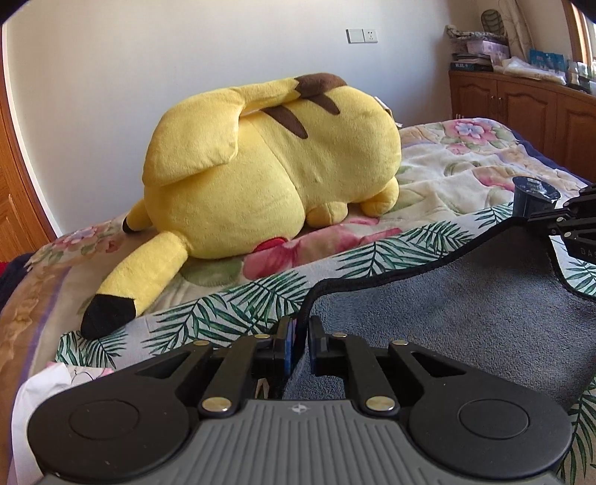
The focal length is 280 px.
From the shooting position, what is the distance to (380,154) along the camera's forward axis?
34.7 centimetres

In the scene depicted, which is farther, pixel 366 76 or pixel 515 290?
pixel 366 76

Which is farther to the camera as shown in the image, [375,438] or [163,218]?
[163,218]

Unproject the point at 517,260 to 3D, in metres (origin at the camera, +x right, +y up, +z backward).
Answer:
(0.215, -0.002, -0.213)

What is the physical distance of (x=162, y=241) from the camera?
0.29m

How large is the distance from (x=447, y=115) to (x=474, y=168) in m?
1.25

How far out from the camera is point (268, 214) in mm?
326

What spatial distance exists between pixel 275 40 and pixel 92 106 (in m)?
0.93

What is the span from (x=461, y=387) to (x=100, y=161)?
5.006 ft

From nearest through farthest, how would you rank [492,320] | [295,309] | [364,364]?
[364,364] → [492,320] → [295,309]

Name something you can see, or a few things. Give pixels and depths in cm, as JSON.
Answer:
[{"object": "leaf-print sheet", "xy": [231, 306], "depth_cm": 25.2}, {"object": "grey towel", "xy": [447, 306], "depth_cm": 19.7}, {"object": "large yellow plush toy", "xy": [268, 168], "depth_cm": 32.0}]

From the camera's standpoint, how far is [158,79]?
0.94 meters

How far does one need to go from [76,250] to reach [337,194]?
523mm

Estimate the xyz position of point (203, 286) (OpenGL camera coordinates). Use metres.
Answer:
(-0.114, -0.033, -0.311)

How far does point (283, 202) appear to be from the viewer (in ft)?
1.09

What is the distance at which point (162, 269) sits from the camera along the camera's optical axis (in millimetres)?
282

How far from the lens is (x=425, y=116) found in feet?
4.41

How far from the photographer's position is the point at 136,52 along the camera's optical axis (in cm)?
82.9
